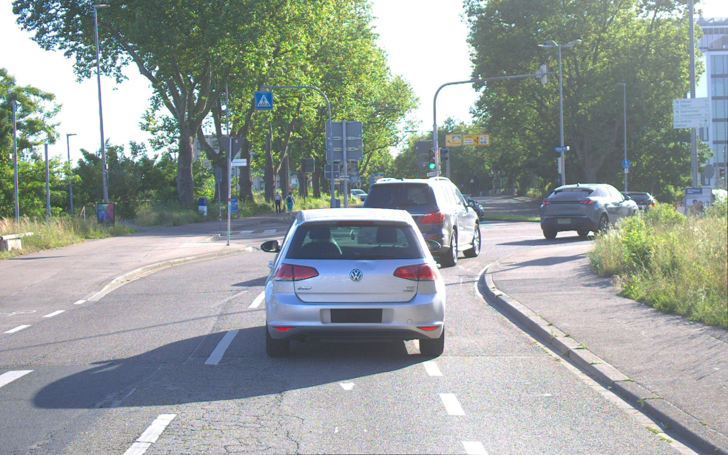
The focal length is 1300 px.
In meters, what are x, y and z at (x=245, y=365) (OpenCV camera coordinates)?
(-1.09, 1.33, 12.22)

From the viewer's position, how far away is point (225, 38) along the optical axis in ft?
212

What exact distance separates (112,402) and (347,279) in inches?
104

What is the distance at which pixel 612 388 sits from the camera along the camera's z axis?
11007 millimetres

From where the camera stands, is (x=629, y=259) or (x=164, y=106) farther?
(x=164, y=106)

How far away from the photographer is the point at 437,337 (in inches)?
470

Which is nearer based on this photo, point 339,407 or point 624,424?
point 624,424

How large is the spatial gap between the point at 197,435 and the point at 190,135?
65762 mm

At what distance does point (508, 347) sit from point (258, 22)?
172 feet

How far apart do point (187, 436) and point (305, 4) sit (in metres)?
60.5

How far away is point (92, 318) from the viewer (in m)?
18.0

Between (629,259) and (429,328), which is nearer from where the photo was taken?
(429,328)

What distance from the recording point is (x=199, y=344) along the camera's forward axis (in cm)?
1398

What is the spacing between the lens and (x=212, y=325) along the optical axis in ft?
51.6

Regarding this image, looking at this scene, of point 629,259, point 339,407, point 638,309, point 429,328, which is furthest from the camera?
point 629,259

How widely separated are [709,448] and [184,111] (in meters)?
67.4

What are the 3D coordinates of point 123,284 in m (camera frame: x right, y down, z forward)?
(-4.37, 1.13, 23.85)

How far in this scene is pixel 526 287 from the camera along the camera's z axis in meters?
20.4

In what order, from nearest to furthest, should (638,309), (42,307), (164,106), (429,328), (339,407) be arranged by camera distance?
(339,407) → (429,328) → (638,309) → (42,307) → (164,106)

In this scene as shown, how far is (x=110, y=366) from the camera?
12259mm

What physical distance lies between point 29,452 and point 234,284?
14890 mm

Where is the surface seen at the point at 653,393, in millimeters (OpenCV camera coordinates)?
(2315, 1346, 10291)

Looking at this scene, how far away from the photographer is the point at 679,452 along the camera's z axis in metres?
8.17
